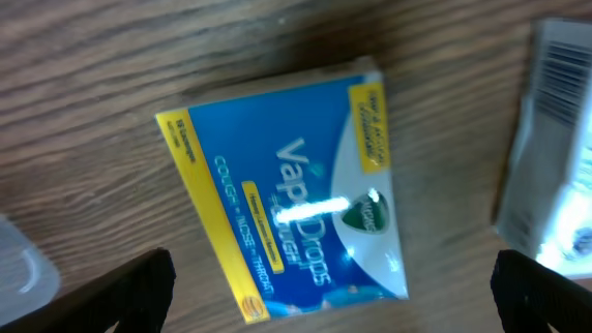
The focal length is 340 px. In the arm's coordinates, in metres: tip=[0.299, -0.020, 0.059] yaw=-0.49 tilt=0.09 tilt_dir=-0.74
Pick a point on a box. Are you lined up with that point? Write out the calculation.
Box: pixel (581, 214)
Spot straight below the gripper: (319, 190)
Offset right in the image ≈ 0.102 m
Offset up in the image ≈ -0.009 m
Image right, in the arm's axes = (cos(yaw), sin(yaw)) = (cos(-0.49), sin(-0.49)) = (0.882, -0.471)
Image up, in the arm's axes = (-sin(yaw), cos(yaw)) = (0.471, 0.882)
Move = offset right × image right + offset up × image up = 0.102 × (0.882, -0.471) + (-0.009) × (0.471, 0.882) = (0.086, -0.056) m
Target = tip + move = (0.299, -0.020) + (0.086, -0.056) = (0.385, -0.076) m
Length of the move = √(0.086² + (-0.056)²) = 0.103 m
Lined up (within 0.02 m)? 0.103 ≥ 0.02, so no
